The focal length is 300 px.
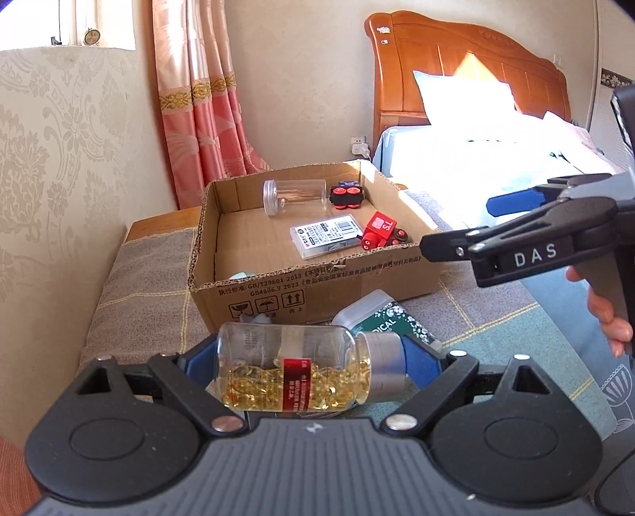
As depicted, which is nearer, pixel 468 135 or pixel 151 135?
pixel 151 135

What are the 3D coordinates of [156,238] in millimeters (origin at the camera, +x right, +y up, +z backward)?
(-253, 45, -429)

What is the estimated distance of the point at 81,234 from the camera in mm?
322

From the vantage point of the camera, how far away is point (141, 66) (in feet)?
1.808

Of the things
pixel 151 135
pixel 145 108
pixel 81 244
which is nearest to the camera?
pixel 81 244

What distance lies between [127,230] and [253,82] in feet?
3.500

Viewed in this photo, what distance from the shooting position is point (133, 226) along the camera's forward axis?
1.589 ft

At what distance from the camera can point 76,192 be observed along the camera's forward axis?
308mm

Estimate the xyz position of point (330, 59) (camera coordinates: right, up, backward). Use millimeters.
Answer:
(84, 1023, -1205)

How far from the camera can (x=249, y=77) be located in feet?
3.836

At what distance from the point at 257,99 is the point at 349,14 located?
25.83 inches

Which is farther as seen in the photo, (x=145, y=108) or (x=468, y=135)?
(x=468, y=135)

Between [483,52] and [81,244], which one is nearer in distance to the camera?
[81,244]

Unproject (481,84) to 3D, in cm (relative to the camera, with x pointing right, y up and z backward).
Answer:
(92.2, 99.9, -120.5)

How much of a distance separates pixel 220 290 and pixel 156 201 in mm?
602

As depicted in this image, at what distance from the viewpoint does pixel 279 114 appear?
1326 millimetres

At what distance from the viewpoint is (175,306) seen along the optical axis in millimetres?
321

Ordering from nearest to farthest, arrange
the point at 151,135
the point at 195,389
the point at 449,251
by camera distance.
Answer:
the point at 195,389 → the point at 449,251 → the point at 151,135

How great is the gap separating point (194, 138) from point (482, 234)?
2.862 feet

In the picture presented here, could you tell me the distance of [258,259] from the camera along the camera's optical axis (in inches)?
14.13

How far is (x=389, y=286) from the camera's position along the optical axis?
0.962ft

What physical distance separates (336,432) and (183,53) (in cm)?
91.1

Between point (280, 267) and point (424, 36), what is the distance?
4.970 feet
